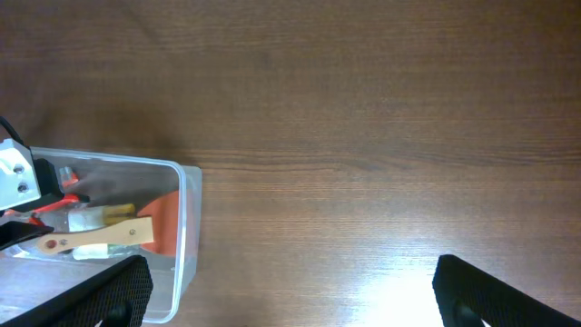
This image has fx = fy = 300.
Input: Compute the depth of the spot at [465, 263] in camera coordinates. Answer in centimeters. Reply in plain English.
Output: The distance from the camera to the spot at [465, 263] is 8.3 centimeters.
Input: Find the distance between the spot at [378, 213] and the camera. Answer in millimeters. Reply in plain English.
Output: The spot at [378, 213] lies at roughly 418 millimeters from the camera.
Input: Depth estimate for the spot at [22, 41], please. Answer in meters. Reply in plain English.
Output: The spot at [22, 41] appears at a camera distance of 0.421 meters.
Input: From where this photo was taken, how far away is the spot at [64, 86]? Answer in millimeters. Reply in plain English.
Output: The estimated depth of the spot at [64, 86] from the camera is 422 millimeters.
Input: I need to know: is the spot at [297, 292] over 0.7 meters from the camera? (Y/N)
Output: N
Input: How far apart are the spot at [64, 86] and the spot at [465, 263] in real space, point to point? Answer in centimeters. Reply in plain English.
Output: Taking depth into account, the spot at [64, 86] and the spot at [465, 263] are 52.3 centimeters apart.
